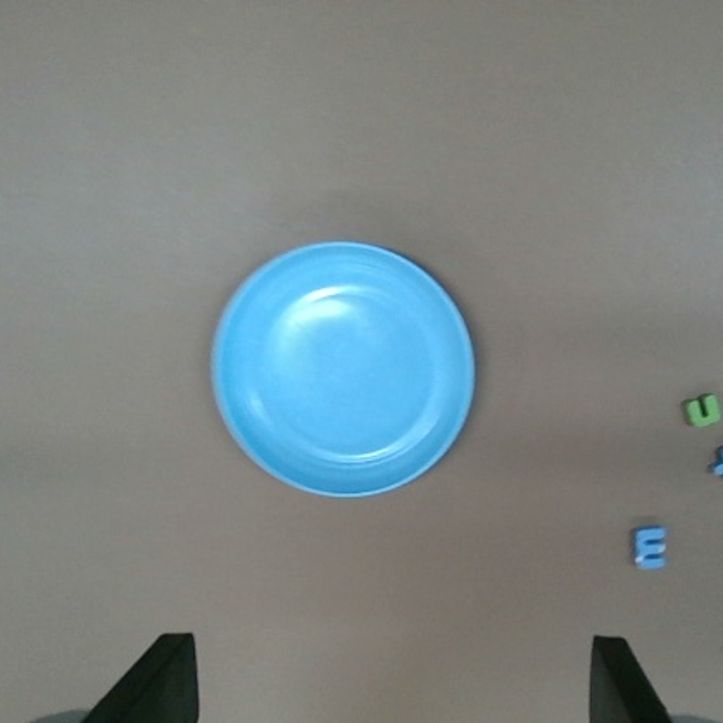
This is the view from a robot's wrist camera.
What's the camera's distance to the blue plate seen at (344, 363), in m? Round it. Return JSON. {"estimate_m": 0.54}
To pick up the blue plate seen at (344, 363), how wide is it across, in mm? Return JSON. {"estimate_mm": 201}
